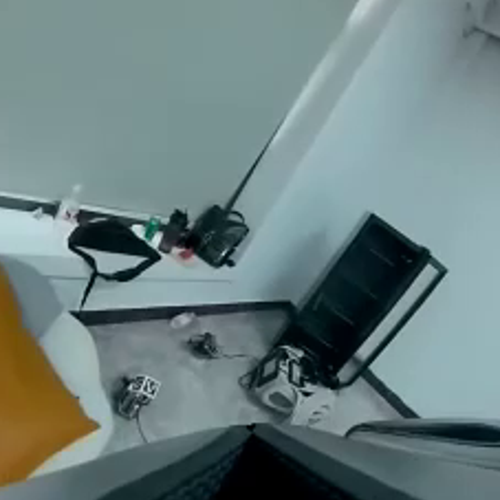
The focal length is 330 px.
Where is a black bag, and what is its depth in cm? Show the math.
Position in the image: (102, 234)
Edge pixels: (87, 222), (119, 280)
Size in pixels = sqrt((119 - 87)^2 + (280 - 222)^2) = 66 px
Real size ≈ 26.7 cm
Depth = focal length * real size / size in pixels = 330 * 26.7 / 66 = 133.5 cm
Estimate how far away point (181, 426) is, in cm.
126.2
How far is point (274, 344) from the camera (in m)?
2.09
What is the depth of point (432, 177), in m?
2.12
